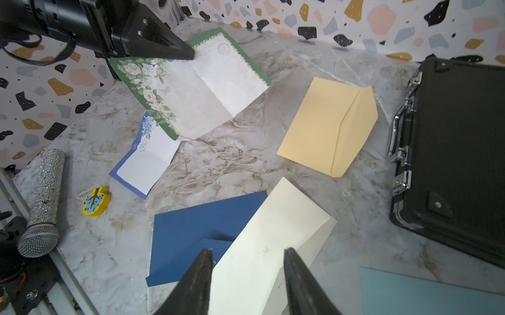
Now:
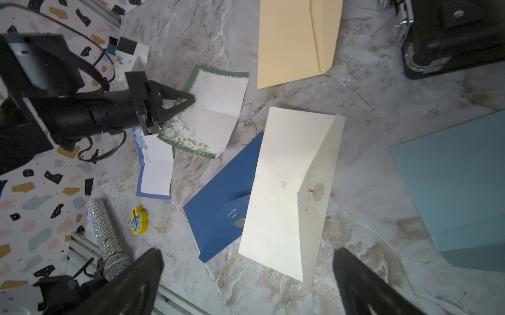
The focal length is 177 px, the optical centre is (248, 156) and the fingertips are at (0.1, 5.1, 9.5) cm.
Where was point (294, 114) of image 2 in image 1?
[299, 194]
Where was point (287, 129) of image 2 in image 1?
[289, 203]
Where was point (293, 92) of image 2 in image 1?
[304, 176]
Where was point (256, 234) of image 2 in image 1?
[221, 285]
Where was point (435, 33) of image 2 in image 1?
[421, 207]
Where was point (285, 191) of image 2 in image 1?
[265, 257]
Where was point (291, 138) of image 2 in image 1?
[289, 213]
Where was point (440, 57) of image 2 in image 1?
[418, 224]
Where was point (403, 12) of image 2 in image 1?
[405, 177]
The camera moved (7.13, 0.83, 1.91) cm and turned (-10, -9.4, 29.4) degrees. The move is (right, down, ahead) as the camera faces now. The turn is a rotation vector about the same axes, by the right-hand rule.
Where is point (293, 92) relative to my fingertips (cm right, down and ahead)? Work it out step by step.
Match in image 1: (304, 176)
Lens distortion: small
Without the rotation = (304, 176) rotated by (10, 9.4, -29.4) degrees = (332, 106)
Disparity in x = 332 - 293 = 39 px
Pixels from centre = 332 - 248 = 84 px
Depth = (focal length * move right - pixels from centre * move ahead) / disparity = (177 * 7.13 - 84 * 1.91) / 39 = (1262.01 - 160.44) / 39 = 1101.57 / 39 = 28.2 cm
Right of the camera: about 7.2 cm
Down from the camera: about -9.5 cm
Offset = (right, down, depth) - fingertips = (7.2, -9.5, 28.2) - (0.1, 5.1, 9.5) = (7.1, -14.6, 18.7) cm
Between the fingers? no
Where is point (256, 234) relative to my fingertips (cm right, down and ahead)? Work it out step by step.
Match in image 1: (221, 285)
Lens distortion: small, but non-square pixels can throw off triangulation
Depth by eye: about 27.1 cm
Right of the camera: about 1.2 cm
Down from the camera: about 11.2 cm
Offset = (right, down, depth) - fingertips = (1.2, 11.2, 27.1) - (0.1, 5.1, 9.5) = (1.1, 6.1, 17.6) cm
Between the fingers? no
